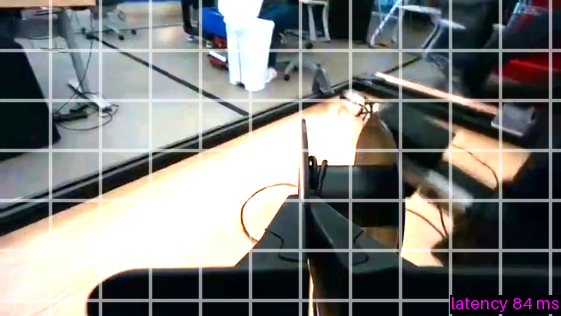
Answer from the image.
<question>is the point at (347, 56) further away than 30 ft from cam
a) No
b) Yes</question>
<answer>a</answer>
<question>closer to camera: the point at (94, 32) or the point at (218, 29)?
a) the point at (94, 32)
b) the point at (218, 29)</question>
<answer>b</answer>
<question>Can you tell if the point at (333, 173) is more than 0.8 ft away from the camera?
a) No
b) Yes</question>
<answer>a</answer>
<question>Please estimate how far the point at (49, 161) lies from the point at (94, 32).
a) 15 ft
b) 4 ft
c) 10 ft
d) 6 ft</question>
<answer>c</answer>
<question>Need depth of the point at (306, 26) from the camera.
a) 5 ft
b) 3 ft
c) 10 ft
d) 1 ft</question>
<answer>c</answer>
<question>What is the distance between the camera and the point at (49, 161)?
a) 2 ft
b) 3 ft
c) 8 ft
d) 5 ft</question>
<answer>d</answer>
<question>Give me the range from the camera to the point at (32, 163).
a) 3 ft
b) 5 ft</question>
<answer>b</answer>
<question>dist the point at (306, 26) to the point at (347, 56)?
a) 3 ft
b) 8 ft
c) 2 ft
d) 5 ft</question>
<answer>a</answer>
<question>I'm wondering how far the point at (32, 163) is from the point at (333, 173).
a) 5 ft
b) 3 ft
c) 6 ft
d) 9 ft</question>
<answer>c</answer>
